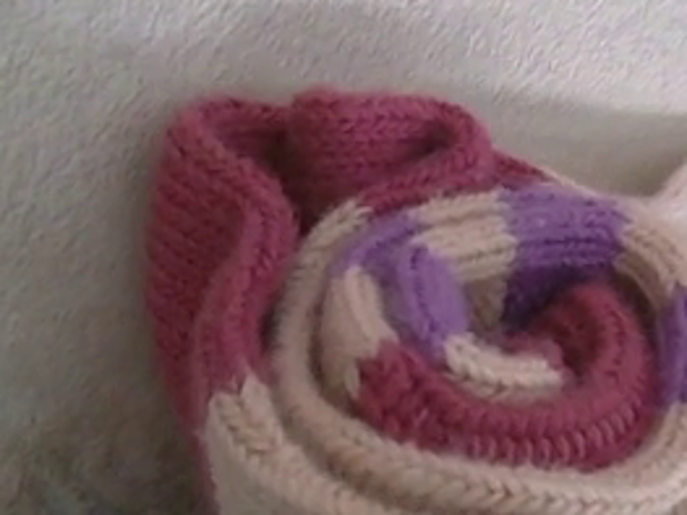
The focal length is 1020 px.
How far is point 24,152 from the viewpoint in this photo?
3.34 inches

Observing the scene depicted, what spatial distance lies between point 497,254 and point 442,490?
0.02m

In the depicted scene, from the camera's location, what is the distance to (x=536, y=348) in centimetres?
8.3

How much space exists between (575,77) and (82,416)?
0.07 metres

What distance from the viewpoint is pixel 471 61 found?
4.41 inches

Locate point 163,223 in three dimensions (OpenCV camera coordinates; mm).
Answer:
(-16, -3, 90)

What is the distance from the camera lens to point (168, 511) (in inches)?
3.86

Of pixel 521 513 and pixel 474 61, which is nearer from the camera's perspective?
pixel 521 513

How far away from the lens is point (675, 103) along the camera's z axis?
13.4 centimetres

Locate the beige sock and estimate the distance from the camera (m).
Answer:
(487,427), 0.073 m

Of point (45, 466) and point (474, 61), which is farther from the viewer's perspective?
point (474, 61)

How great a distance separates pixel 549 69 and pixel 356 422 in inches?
2.42

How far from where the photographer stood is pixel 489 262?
0.08m

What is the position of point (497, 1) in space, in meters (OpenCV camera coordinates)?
(0.017, -0.028, 0.113)

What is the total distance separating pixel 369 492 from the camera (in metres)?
0.07

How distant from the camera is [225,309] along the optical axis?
3.15 inches

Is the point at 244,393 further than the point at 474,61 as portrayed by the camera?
No

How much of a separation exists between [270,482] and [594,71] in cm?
7.5
